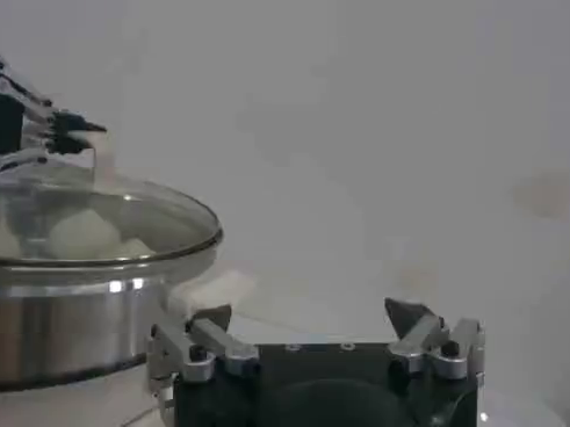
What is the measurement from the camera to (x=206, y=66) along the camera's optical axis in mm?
647

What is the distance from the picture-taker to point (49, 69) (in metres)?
0.726

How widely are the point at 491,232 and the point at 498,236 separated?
11 mm

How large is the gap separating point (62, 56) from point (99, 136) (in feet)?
1.748

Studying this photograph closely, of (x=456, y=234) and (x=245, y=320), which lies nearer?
(x=456, y=234)

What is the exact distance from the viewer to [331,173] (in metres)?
0.621

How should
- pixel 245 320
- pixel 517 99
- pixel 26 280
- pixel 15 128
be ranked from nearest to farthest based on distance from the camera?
pixel 26 280
pixel 15 128
pixel 517 99
pixel 245 320

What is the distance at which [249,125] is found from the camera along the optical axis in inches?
25.41

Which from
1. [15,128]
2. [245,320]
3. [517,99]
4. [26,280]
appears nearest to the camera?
[26,280]

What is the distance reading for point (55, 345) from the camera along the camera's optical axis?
226 millimetres

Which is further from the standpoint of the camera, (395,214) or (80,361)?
(395,214)

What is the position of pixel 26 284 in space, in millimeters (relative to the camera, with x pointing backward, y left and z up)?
(-209, 142, -39)

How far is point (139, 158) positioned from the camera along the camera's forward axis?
2.307 ft

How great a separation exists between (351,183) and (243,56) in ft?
0.903

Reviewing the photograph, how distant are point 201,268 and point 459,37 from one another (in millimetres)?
494

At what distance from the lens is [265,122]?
2.087 ft

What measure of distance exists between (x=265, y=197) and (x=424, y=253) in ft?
0.916

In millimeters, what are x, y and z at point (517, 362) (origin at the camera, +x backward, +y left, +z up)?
(-593, -375, -240)

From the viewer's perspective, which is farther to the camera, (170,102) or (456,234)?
(170,102)

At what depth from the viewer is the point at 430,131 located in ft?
1.877

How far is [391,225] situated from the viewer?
610mm

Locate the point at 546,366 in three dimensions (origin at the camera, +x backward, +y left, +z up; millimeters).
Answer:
(-582, -416, -242)

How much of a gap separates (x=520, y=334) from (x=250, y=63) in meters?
0.617
